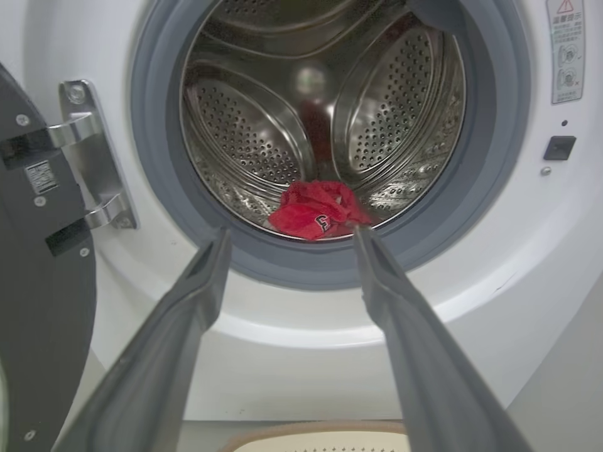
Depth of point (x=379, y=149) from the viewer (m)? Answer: About 0.676 m.
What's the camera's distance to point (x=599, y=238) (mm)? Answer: Maybe 301 mm.
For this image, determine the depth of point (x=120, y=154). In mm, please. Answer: It's 276 mm away.
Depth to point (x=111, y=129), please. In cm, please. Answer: About 26.4 cm.
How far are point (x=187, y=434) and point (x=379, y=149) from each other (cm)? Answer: Roughly 65.2 cm in a straight line.
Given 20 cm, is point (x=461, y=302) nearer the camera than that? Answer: Nope
